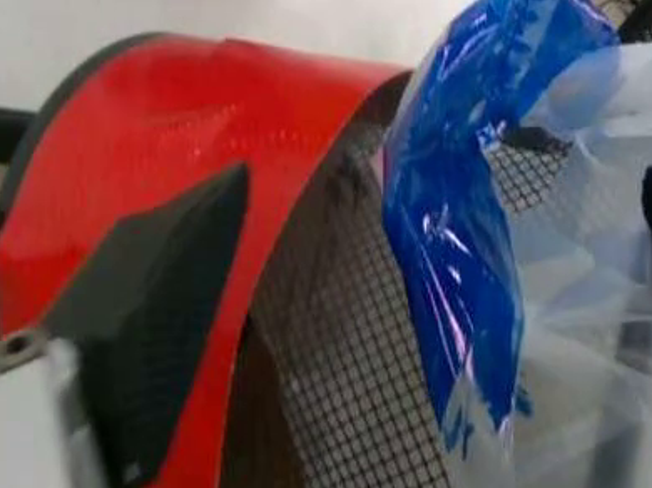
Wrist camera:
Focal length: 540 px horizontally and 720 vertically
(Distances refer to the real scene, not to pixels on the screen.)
The estimated distance from pixel (35,45) to pixel (499,96) is 45.7 cm.
Pixel (499,96) lies at roughly 13.5 cm from the camera.
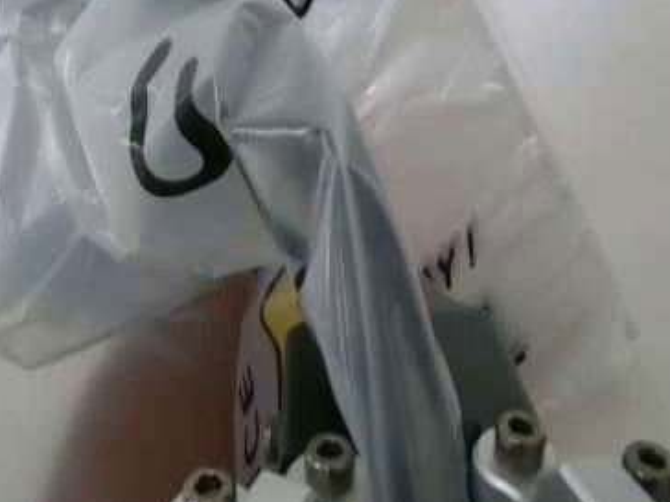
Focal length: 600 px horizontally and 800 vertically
The estimated distance from pixel (444,113) to pixel (177,177) is 26.0 cm.
Pixel (177,177) lies at roughly 10.3 cm from the camera.
